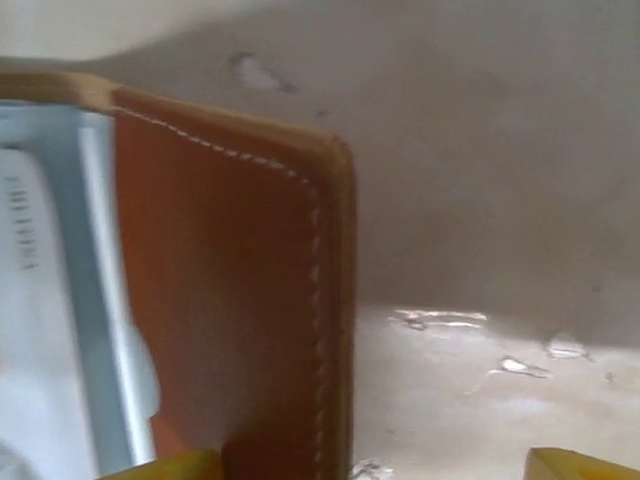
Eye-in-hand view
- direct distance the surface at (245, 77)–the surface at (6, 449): 9.6 cm.
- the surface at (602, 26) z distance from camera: 9.2 cm.
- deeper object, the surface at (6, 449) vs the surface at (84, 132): The surface at (6, 449).
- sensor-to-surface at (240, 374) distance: 8.3 cm.
